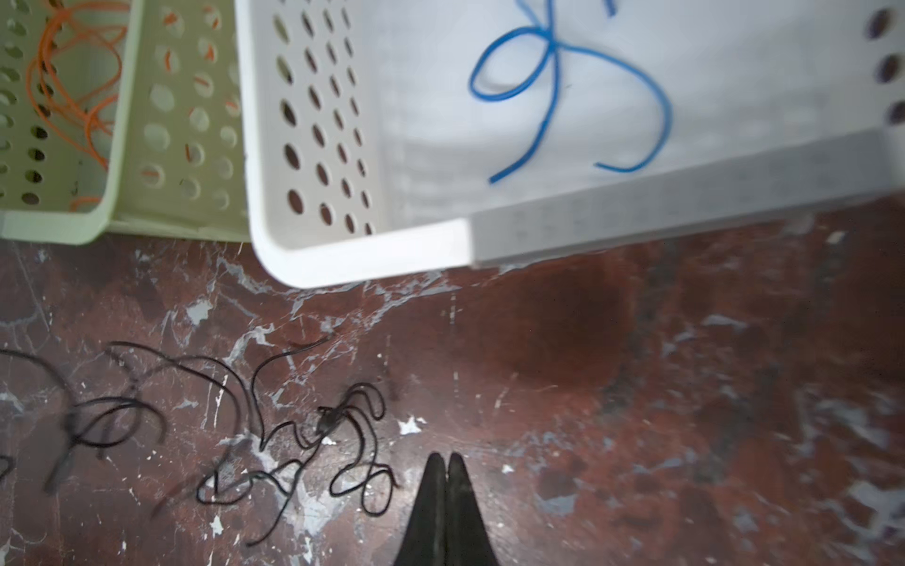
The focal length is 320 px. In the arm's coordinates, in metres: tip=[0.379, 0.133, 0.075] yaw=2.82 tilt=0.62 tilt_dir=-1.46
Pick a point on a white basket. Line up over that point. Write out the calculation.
White basket: at (378, 54)
Spot straight below the gripper: (475, 406)
Error right in the picture ≈ -0.051 m
Error up in the picture ≈ 0.178 m
Picture right, in the arm's axes = (cos(yaw), sin(yaw)) = (cos(2.82), sin(2.82)) = (-0.949, 0.316)
Picture up, in the arm's axes = (-sin(yaw), cos(yaw)) = (-0.316, -0.949)
Move = error right * picture right + error up * picture up = -0.051 * (-0.949, 0.316) + 0.178 * (-0.316, -0.949) = (-0.008, -0.185) m
New position = tip + move = (0.379, 0.133) + (-0.008, -0.185) = (0.371, -0.052) m
Distance to move = sqrt((-0.008)^2 + (-0.185)^2) = 0.185 m
Lined up already (within 0.02 m)? 0.185 >= 0.02, so no
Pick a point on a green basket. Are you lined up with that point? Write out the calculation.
Green basket: at (171, 189)
Spot straight below the gripper: (475, 406)
Error right in the picture ≈ -0.117 m
Error up in the picture ≈ 0.093 m
Picture right, in the arm's axes = (cos(yaw), sin(yaw)) = (cos(2.82), sin(2.82)) = (-0.949, 0.316)
Picture up, in the arm's axes = (-sin(yaw), cos(yaw)) = (-0.316, -0.949)
Move = error right * picture right + error up * picture up = -0.117 * (-0.949, 0.316) + 0.093 * (-0.316, -0.949) = (0.082, -0.125) m
New position = tip + move = (0.379, 0.133) + (0.082, -0.125) = (0.461, 0.008) m
Distance to move = sqrt(0.082^2 + (-0.125)^2) = 0.149 m
Lined up (within 0.02 m)? 0.149 >= 0.02, so no
